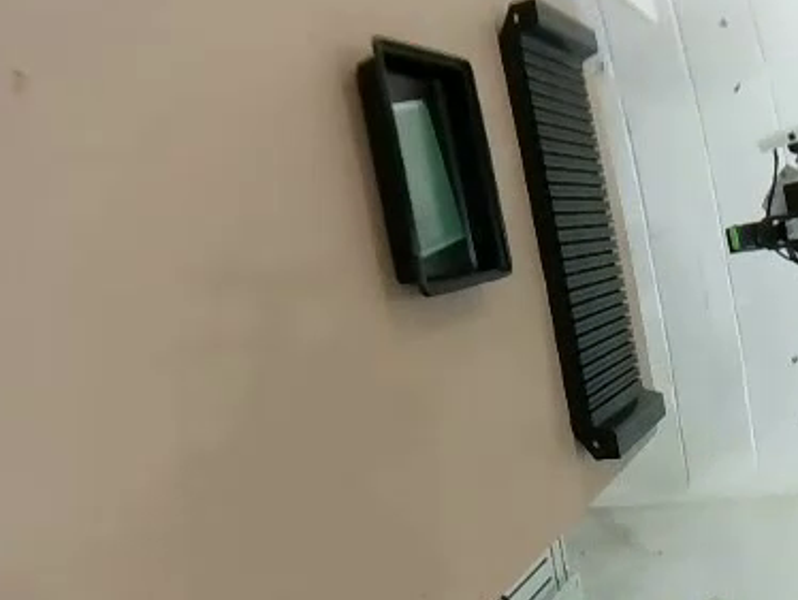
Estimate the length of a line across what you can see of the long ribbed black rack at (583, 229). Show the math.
Physical size ≈ 47.0 cm
Opposite edges: (539, 1), (625, 455)
Size in pixels = √((625 - 539)² + (455 - 1)²) = 462 px
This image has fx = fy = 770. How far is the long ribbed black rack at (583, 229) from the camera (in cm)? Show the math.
Depth = focal length · physical size / size in pixels = 770 · 47.0 / 462 = 78.3 cm
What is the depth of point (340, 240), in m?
0.485
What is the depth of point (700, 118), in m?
1.807
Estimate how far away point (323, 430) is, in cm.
45.6
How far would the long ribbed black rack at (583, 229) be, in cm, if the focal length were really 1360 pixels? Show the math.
Depth = focal length · physical size / size in pixels = 1360 · 47.0 / 462 = 138.4 cm
